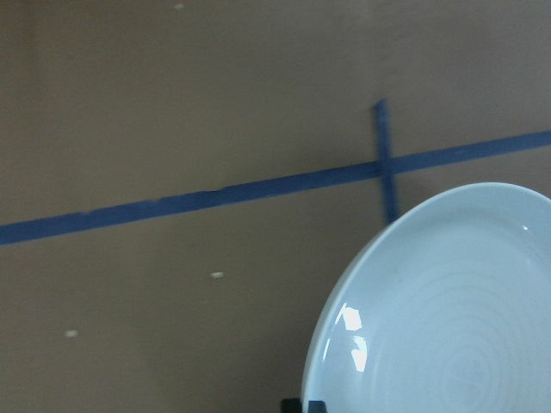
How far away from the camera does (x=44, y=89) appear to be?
212 millimetres

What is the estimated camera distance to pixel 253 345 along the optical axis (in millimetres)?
246

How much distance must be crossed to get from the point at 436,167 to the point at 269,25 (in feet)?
0.497

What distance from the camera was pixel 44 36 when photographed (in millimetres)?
212

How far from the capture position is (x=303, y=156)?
10.06 inches

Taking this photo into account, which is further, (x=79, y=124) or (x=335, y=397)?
(x=79, y=124)

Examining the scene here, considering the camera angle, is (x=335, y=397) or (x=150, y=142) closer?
(x=335, y=397)

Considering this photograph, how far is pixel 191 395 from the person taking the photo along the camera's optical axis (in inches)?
9.23

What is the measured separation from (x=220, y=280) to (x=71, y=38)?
0.158 metres

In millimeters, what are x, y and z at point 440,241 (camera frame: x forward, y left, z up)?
(197, -81, -16)

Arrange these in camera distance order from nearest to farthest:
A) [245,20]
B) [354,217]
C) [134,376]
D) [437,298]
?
[437,298], [134,376], [245,20], [354,217]

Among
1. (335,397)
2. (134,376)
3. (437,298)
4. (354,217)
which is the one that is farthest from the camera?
(354,217)

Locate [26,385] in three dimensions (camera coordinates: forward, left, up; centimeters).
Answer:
(20.9, 13.1, -9.3)

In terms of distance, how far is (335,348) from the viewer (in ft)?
0.584

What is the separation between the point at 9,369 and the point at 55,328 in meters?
0.030

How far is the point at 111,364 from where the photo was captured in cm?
22.1

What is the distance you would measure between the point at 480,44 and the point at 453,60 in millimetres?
30

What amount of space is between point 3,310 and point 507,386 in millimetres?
266

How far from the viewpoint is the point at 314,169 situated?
0.847 feet

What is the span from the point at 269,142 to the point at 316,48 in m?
0.070

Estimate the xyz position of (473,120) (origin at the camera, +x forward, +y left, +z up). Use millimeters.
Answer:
(299, -148, 66)

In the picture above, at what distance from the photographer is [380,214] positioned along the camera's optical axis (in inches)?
10.77

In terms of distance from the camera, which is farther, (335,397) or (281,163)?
(281,163)
